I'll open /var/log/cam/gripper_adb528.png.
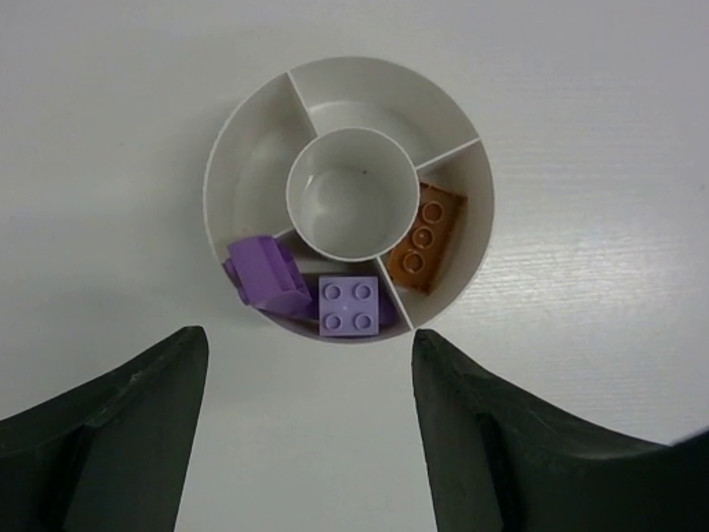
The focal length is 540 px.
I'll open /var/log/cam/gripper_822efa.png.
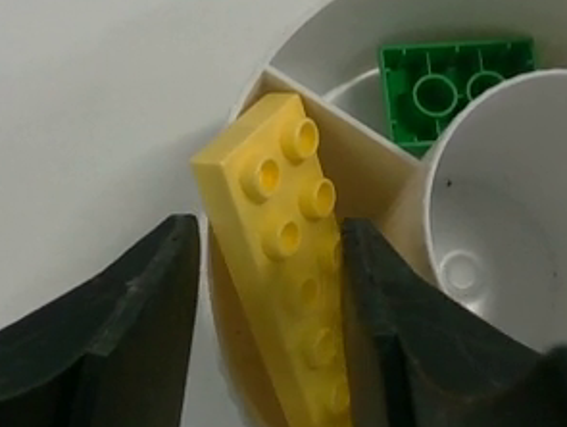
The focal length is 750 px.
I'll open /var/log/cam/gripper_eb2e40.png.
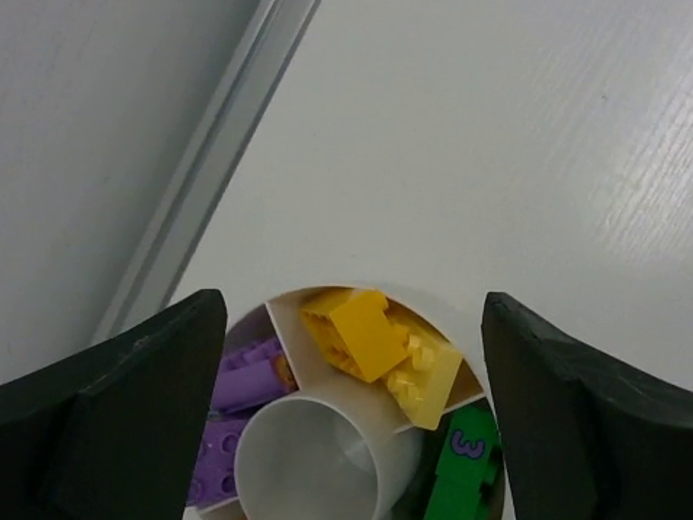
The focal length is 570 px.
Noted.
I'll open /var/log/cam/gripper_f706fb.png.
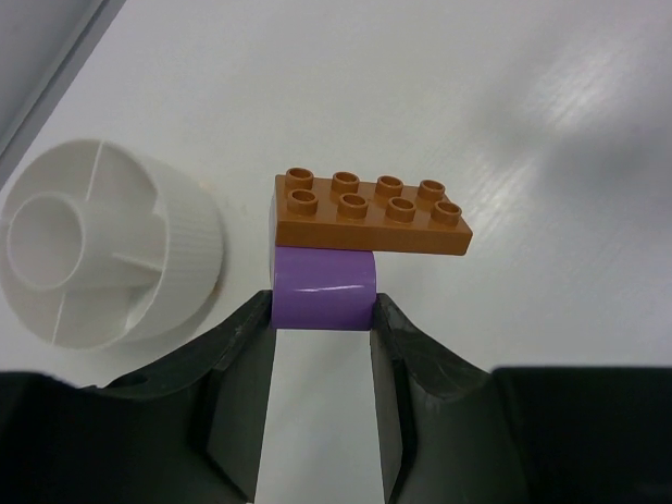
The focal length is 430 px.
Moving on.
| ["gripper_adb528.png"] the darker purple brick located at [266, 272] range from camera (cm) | 24.6 |
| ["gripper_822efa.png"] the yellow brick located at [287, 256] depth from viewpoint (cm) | 15.8 |
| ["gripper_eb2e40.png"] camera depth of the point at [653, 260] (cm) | 27.9 |
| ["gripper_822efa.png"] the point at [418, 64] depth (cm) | 22.0 |
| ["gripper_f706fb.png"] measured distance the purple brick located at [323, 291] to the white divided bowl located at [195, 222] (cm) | 21.1 |
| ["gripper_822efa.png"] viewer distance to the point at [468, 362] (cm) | 7.8 |
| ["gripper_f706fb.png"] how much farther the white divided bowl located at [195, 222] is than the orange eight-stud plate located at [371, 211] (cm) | 17.2 |
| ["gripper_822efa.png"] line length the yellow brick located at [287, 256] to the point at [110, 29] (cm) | 15.0 |
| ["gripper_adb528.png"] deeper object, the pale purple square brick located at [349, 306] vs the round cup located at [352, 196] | round cup |
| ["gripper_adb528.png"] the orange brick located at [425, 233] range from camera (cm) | 32.4 |
